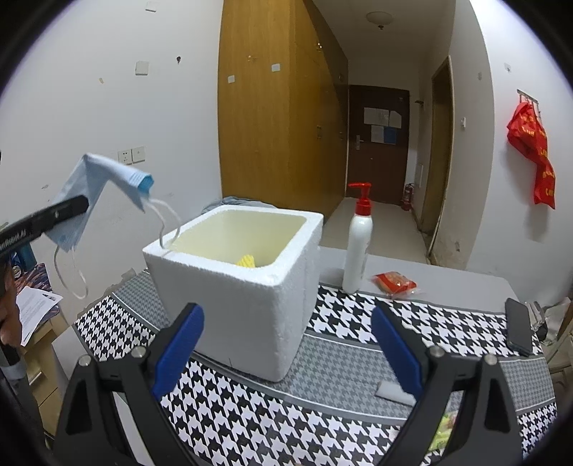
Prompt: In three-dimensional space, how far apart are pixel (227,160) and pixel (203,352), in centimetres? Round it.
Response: Approximately 155cm.

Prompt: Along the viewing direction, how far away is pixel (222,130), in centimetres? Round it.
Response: Approximately 146cm.

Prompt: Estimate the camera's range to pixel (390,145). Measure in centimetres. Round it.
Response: Approximately 312cm.

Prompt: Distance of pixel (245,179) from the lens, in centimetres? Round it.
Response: Approximately 157cm.

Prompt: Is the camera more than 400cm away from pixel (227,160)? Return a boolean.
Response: False

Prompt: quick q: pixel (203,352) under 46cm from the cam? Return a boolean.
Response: True

